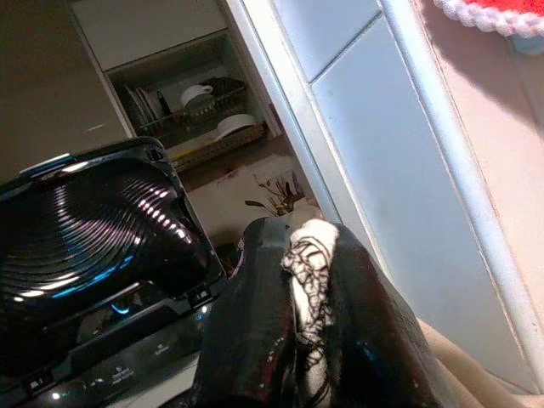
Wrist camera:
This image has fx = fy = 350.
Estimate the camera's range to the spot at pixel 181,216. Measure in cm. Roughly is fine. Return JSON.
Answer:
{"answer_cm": 73}
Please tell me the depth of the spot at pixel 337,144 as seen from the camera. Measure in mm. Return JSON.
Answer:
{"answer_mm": 309}
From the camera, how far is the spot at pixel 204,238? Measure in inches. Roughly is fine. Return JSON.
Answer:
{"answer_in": 28}
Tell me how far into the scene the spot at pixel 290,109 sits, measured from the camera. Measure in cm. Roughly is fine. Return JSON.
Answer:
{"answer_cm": 34}
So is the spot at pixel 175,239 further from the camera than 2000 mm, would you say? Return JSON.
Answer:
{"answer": false}
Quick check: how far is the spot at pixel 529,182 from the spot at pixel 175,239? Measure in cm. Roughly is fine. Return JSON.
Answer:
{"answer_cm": 61}
